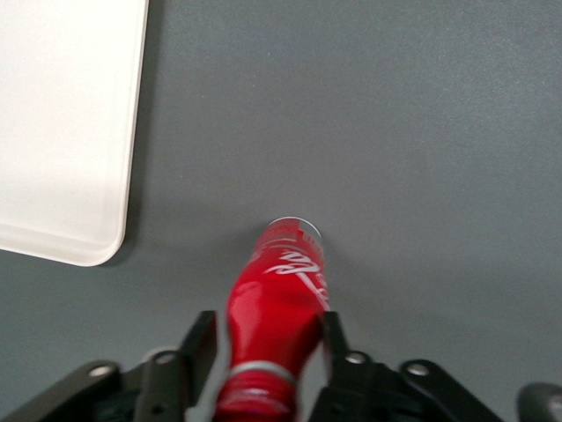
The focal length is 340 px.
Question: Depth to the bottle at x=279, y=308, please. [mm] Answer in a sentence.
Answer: Looking through the camera, the bottle at x=279, y=308 is about 148 millimetres away.

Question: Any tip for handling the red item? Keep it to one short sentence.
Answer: Grip it gently but firmly around the body so it doesn't slip or get crushed.

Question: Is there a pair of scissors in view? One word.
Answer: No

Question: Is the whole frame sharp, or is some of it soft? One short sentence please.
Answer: Some of it is soft, with the near end of the red object and the gripper looking a bit blurry.

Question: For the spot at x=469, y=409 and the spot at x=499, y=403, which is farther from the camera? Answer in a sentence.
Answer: Between the spot at x=499, y=403 and the spot at x=469, y=409, the one that lies farther from the camera is the spot at x=499, y=403.

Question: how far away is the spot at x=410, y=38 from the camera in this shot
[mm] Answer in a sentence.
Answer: The distance from the camera to the spot at x=410, y=38 is 243 millimetres.

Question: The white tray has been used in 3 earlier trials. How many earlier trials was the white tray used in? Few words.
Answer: 3 earlier trials

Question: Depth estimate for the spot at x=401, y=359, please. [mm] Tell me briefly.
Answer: The spot at x=401, y=359 is at a depth of 295 millimetres.

